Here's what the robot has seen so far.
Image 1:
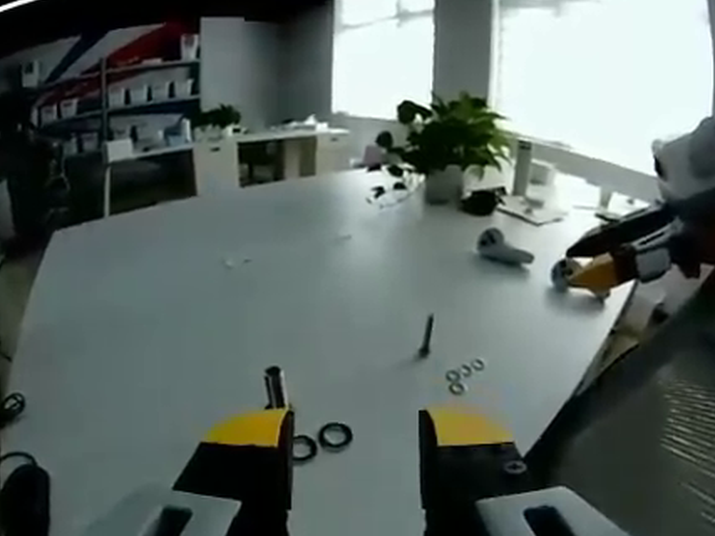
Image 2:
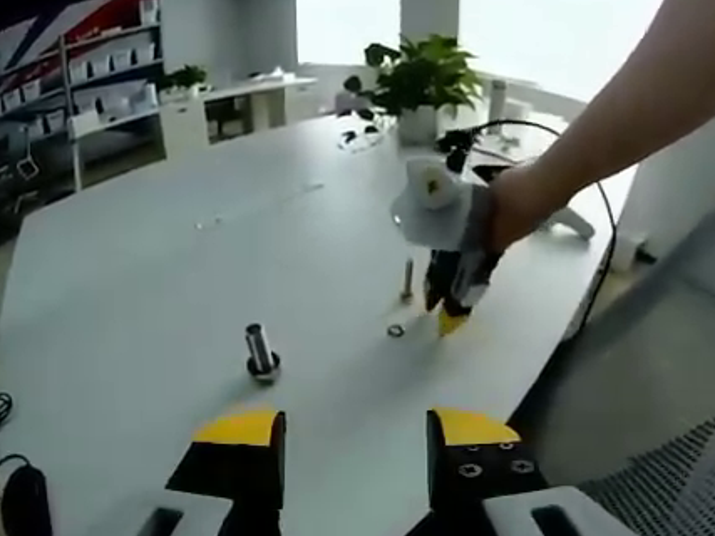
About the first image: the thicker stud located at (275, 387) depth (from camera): 0.327 m.
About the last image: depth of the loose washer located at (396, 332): 0.398 m.
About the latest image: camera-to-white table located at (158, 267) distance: 0.511 m.
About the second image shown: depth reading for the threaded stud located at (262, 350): 0.321 m.
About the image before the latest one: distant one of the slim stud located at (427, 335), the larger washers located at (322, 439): The slim stud.
